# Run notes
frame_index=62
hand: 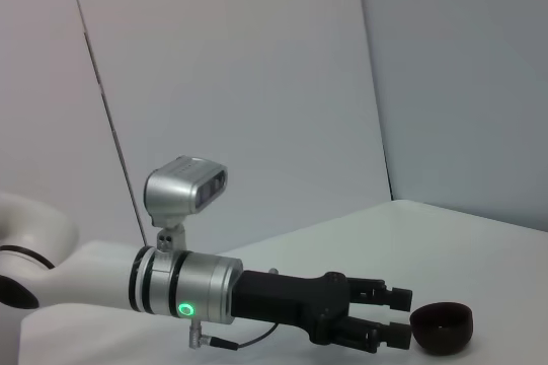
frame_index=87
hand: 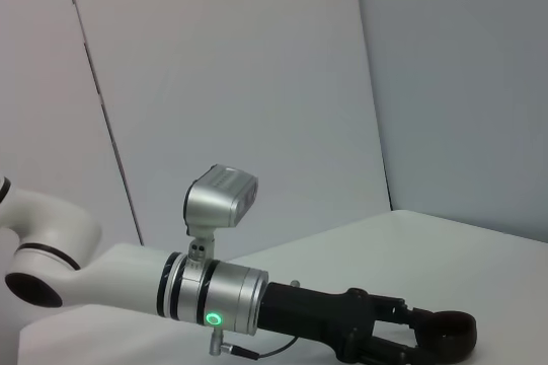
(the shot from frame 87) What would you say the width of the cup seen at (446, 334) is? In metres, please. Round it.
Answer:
about 0.05 m
